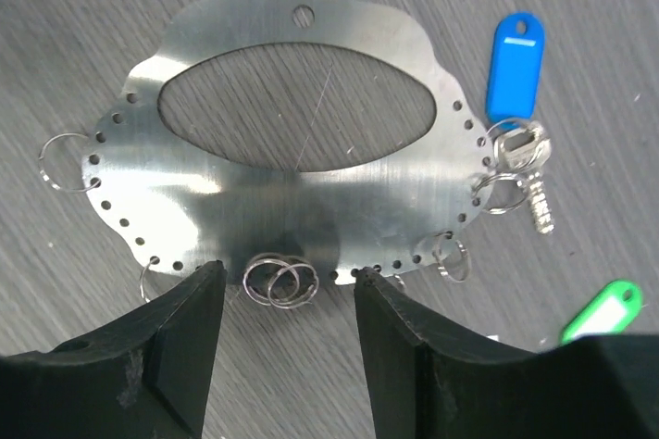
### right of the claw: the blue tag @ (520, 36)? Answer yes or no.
yes

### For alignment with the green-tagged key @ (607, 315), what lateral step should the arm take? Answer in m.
Roughly 0.159 metres to the right for the green-tagged key @ (607, 315).

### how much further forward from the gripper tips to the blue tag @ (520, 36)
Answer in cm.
Estimated 9.0 centimetres.

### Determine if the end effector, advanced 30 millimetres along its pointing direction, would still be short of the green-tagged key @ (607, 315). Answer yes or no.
no

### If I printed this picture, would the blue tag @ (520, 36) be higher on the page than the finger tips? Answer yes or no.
Yes.

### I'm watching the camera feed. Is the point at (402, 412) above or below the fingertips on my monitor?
The point at (402, 412) appears below the fingertips in the picture.

